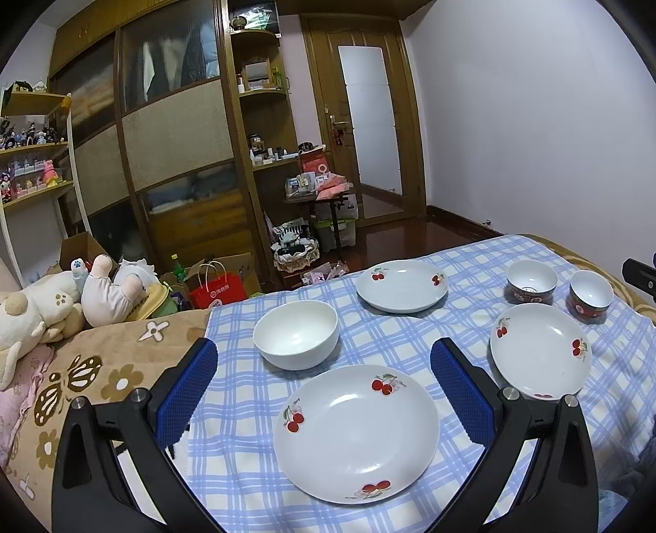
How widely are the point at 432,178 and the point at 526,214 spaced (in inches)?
42.50

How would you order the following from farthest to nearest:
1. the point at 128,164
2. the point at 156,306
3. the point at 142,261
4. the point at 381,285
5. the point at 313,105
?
the point at 313,105 > the point at 128,164 > the point at 142,261 > the point at 156,306 > the point at 381,285

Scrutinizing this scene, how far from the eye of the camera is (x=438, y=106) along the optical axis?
1631 mm

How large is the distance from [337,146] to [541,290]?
1.819 metres

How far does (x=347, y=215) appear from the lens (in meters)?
1.689

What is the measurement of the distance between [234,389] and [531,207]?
5.583 ft

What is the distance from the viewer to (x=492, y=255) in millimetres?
517

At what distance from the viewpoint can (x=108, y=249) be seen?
1264 millimetres

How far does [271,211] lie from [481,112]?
5.305ft

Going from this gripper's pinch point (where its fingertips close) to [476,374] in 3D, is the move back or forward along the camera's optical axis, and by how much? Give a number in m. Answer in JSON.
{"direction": "back", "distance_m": 0.057}

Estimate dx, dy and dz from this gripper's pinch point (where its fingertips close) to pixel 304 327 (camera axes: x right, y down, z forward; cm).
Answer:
(-3.5, 6.8, 29.5)

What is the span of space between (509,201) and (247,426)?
1.796 m

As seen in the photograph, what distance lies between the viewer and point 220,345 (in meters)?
0.418

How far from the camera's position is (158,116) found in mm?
985

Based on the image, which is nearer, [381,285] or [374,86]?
[381,285]

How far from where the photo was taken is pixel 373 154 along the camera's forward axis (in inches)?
78.74

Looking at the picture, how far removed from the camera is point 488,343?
311 mm

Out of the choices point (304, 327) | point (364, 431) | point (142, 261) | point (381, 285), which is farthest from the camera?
point (142, 261)

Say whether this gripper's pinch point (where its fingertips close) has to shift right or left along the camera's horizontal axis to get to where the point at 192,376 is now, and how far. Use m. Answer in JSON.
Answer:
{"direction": "left", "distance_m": 0.050}

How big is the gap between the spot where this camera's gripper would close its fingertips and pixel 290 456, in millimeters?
205

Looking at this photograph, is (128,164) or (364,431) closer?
(364,431)

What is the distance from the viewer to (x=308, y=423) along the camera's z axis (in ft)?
0.891

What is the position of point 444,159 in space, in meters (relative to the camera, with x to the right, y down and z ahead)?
(1.019, -0.921, 1.849)

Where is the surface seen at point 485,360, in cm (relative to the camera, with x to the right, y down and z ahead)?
(22.8, 13.2, 28.9)

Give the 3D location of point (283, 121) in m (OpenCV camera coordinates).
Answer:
(-0.259, -0.920, 1.398)

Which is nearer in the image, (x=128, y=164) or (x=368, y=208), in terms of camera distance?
(x=128, y=164)

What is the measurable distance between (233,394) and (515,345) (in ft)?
1.407
